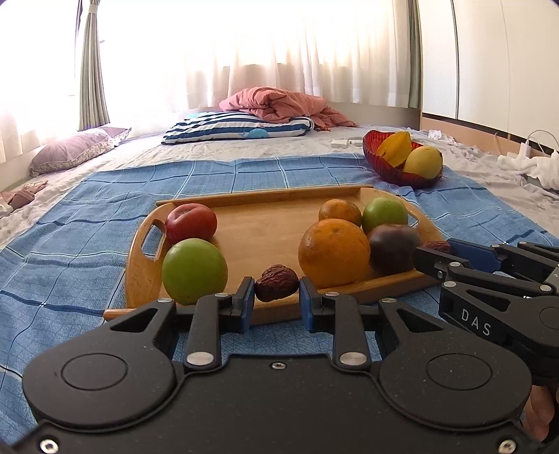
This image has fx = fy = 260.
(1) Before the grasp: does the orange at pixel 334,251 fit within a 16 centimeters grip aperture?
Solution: Yes
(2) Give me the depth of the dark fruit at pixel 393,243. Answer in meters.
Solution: 0.238
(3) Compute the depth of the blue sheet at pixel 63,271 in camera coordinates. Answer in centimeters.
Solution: 25.3
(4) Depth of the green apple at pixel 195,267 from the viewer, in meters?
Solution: 0.200
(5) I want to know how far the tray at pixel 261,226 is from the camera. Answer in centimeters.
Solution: 35.9
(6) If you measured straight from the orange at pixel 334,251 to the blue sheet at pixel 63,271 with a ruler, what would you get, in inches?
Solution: 13.4
